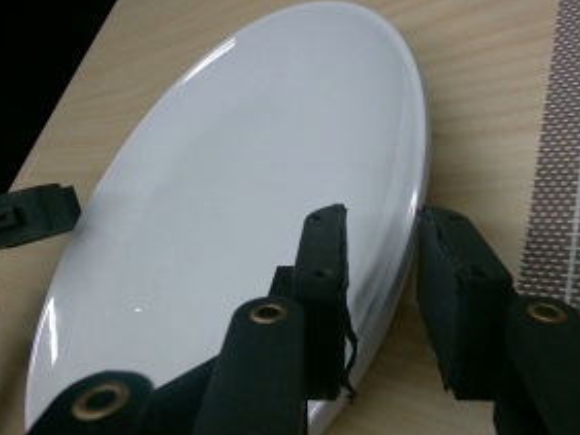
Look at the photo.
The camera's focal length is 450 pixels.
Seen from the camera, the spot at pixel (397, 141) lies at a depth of 0.141 metres.
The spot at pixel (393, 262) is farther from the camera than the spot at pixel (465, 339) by 0.025 metres.
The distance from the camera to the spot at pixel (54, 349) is 0.217 metres.
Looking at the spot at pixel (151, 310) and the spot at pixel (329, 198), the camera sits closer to the spot at pixel (329, 198).
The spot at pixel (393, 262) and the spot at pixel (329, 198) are 0.074 metres apart.
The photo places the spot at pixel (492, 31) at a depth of 0.156 metres.
